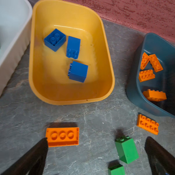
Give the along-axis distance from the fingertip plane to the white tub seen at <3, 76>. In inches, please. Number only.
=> 4.1
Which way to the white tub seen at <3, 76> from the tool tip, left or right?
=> left
